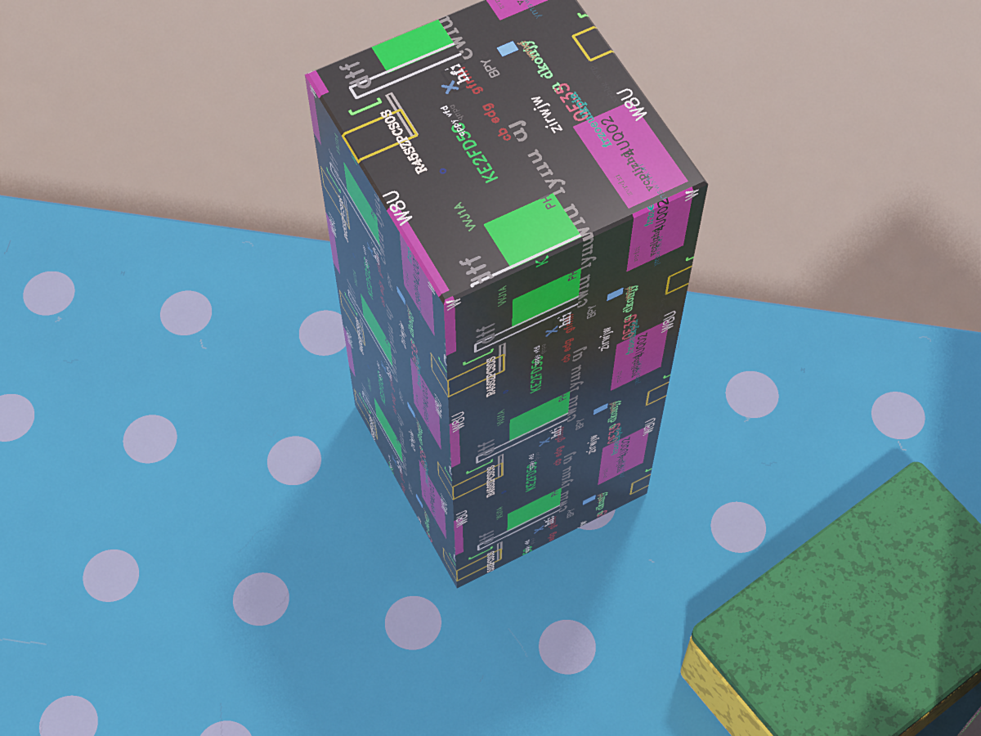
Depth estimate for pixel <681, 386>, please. roughly 23.2 inches
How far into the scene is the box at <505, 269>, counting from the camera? roughly 15.6 inches
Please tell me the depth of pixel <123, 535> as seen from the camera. roughly 22.1 inches
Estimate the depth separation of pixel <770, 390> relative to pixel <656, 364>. roughly 4.1 inches
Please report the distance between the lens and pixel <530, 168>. roughly 16.1 inches
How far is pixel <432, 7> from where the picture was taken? roughly 39.2 inches
